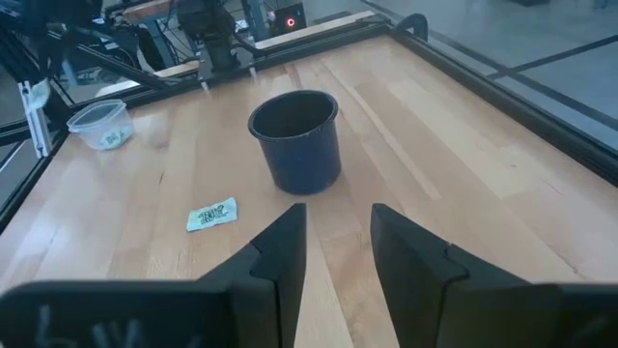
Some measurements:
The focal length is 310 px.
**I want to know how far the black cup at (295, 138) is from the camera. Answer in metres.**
About 0.313 m

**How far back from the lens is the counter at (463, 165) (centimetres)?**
About 36.0 cm

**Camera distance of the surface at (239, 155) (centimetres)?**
About 46.4 cm

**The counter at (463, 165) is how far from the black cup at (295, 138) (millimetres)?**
About 200 mm

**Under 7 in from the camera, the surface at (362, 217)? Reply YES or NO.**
NO

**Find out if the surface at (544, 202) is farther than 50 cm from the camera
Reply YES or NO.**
NO

